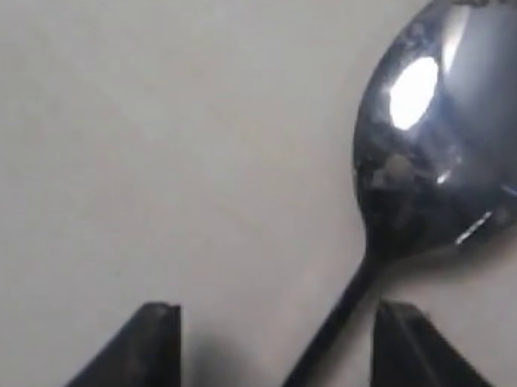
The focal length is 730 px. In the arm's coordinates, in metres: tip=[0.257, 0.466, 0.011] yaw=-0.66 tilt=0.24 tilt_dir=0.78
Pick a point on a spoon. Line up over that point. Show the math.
Spoon: pixel (465, 113)
Where the gripper would land: (277, 330)
Error right in the image ≈ 0.032 m
Error up in the image ≈ 0.041 m
Image right, in the arm's axes = (cos(yaw), sin(yaw)) = (cos(-0.66), sin(-0.66)) = (0.790, -0.613)
Image up, in the arm's axes = (-sin(yaw), cos(yaw)) = (0.613, 0.790)
Move = error right * image right + error up * image up = 0.032 * (0.790, -0.613) + 0.041 * (0.613, 0.790) = (0.050, 0.013) m
New position = tip + move = (0.257, 0.466) + (0.050, 0.013) = (0.307, 0.479) m
Distance to move = sqrt(0.050^2 + 0.013^2) = 0.052 m
Already lined up (within 0.02 m)? 0.052 >= 0.02, so no
